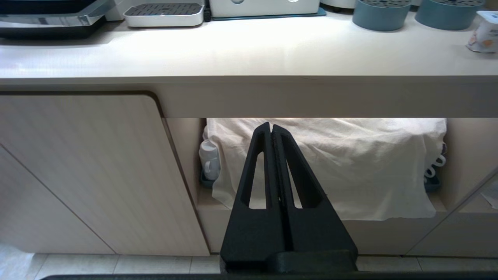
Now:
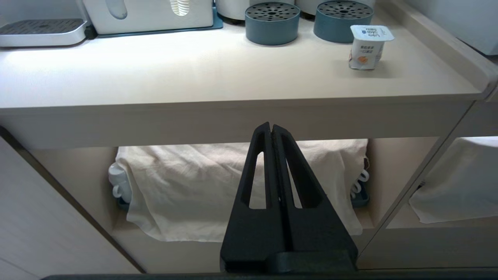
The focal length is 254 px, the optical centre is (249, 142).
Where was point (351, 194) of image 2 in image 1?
[424, 179]
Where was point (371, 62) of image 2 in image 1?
[495, 45]
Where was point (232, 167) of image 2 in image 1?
[317, 147]
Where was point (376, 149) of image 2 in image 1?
[455, 133]
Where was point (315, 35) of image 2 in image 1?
[421, 24]
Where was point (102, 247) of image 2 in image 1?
[185, 221]
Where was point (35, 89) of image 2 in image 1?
[187, 62]
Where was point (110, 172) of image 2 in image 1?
[203, 147]
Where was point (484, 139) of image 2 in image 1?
out of view
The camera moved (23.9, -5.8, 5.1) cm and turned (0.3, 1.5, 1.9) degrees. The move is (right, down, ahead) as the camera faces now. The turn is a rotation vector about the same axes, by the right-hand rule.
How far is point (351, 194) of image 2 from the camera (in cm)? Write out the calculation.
Same point in image 1: (424, 179)
Lens distortion: small
Without the rotation = (424, 179) rotated by (-0.3, -1.5, -1.9) degrees = (416, 174)
Disparity in x = 416 − 351 = 65 px
Pixels from centre = 416 − 249 = 167 px
Depth = (focal length × move right − pixels from centre × move ahead) / disparity = (254 × 23.9 − 167 × 5.1) / 65 = (6070.6 − 851.7) / 65 = 5218.9 / 65 = 80.3 cm
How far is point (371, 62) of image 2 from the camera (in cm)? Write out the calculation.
Same point in image 1: (495, 45)
Lens distortion: small
Without the rotation = (495, 45) rotated by (-0.3, -1.5, -1.9) degrees = (479, 41)
Disparity in x = 479 − 371 = 108 px
Pixels from centre = 479 − 249 = 230 px
Depth = (focal length × move right − pixels from centre × move ahead) / disparity = (254 × 23.9 − 230 × 5.1) / 108 = (6070.6 − 1173) / 108 = 4897.6 / 108 = 45.3 cm
